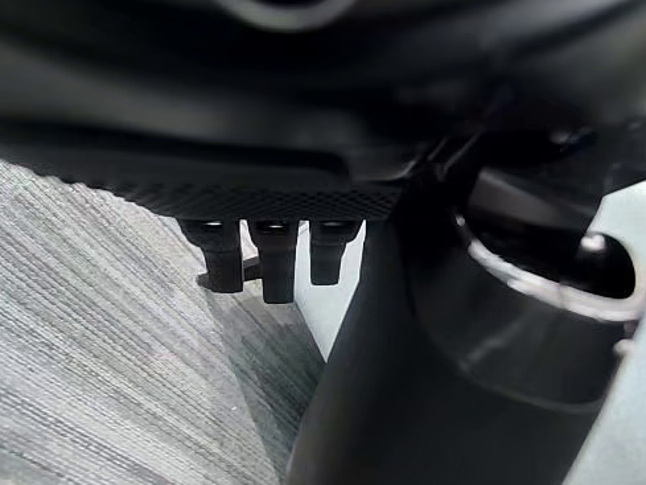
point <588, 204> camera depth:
0.05 m
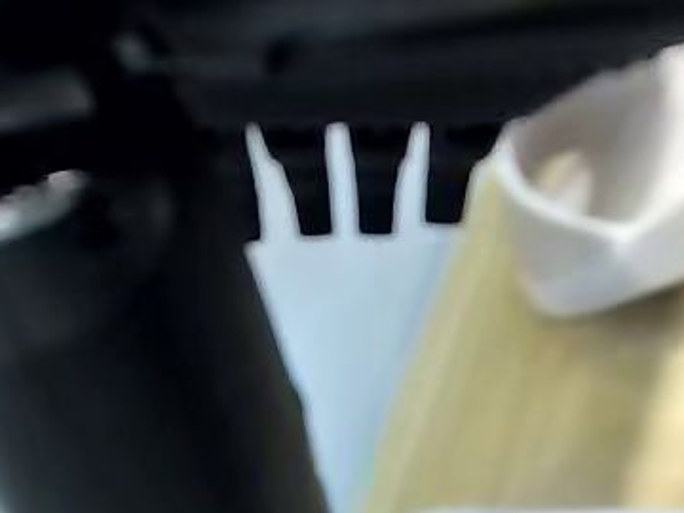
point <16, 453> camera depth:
0.08 m
